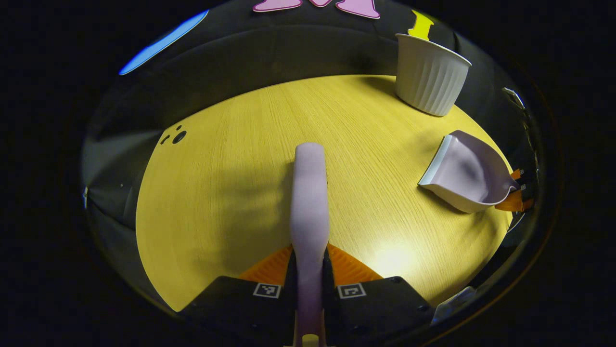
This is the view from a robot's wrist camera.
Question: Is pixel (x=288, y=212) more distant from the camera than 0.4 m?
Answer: No.

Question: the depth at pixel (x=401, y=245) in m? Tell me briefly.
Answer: Maybe 0.136 m.

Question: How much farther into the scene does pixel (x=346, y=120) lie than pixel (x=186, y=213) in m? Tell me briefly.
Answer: Just about 0.063 m.

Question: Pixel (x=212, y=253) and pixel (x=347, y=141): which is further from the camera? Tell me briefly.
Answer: Farther: pixel (x=347, y=141)

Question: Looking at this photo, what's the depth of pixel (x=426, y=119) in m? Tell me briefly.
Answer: Pixel (x=426, y=119) sits about 0.236 m away.

